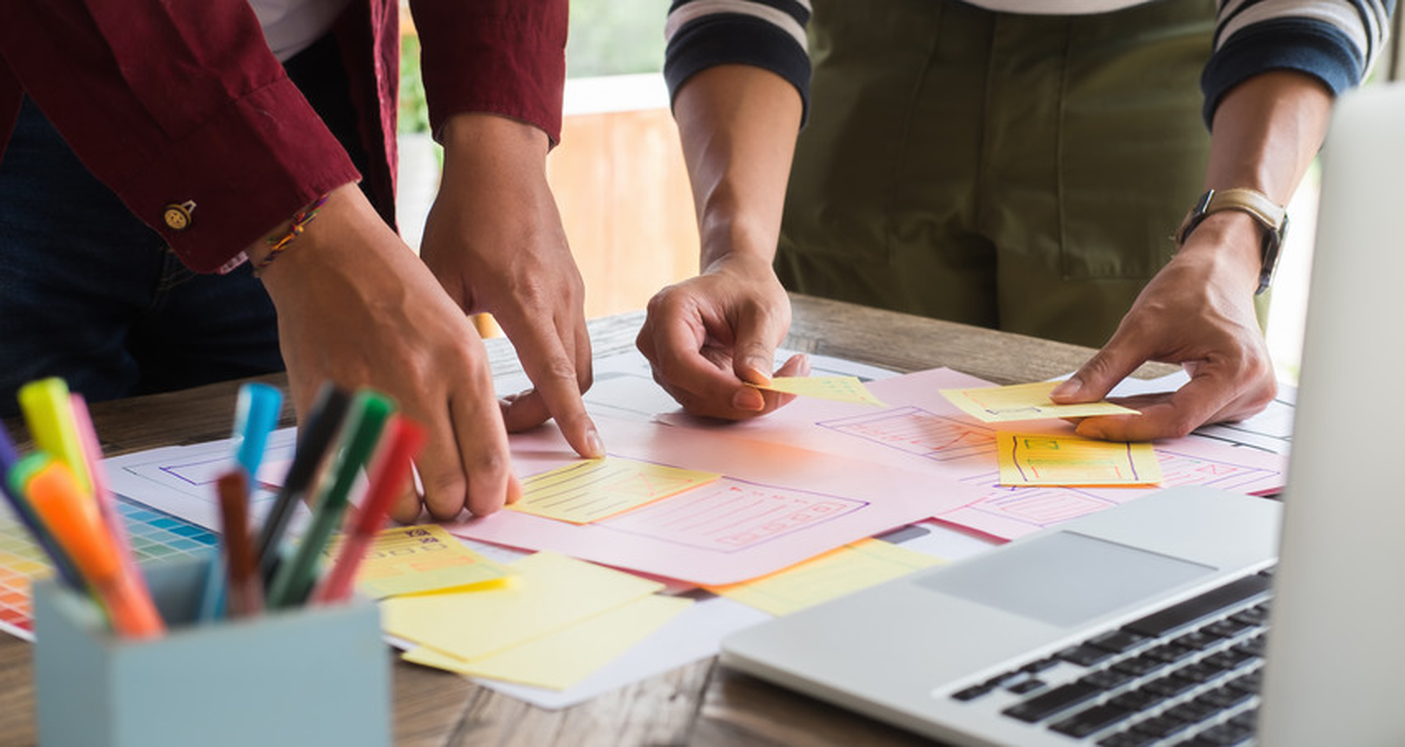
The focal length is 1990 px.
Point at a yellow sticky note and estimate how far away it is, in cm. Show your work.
Pixel: (566, 648)
Edges: (410, 661), (691, 602)
Size in pixels = √((691 − 410)² + (661 − 602)²) = 287 px
Physical size ≈ 12.2 cm
Distance from the camera = focal length × physical size ÷ size in pixels = 1990 × 12.2 ÷ 287 = 84.6 cm
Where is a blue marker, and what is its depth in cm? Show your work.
Pixel: (248, 458)
Edges: (207, 618), (265, 384)
Size in pixels = √((265 − 207)² + (618 − 384)²) = 241 px
Physical size ≈ 8.2 cm
Distance from the camera = focal length × physical size ÷ size in pixels = 1990 × 8.2 ÷ 241 = 67.7 cm
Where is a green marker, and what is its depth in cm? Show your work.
Pixel: (331, 499)
Edges: (281, 607), (379, 394)
Size in pixels = √((379 − 281)² + (607 − 394)²) = 234 px
Physical size ≈ 7.5 cm
Distance from the camera = focal length × physical size ÷ size in pixels = 1990 × 7.5 ÷ 234 = 63.8 cm
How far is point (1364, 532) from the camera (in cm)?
65.3
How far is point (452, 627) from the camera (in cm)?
86.3
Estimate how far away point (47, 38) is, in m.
1.038
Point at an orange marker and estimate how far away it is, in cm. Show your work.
Pixel: (91, 549)
Edges: (38, 468), (151, 637)
Size in pixels = √((151 − 38)² + (637 − 468)²) = 203 px
Physical size ≈ 6.2 cm
Distance from the camera = focal length × physical size ÷ size in pixels = 1990 × 6.2 ÷ 203 = 60.8 cm
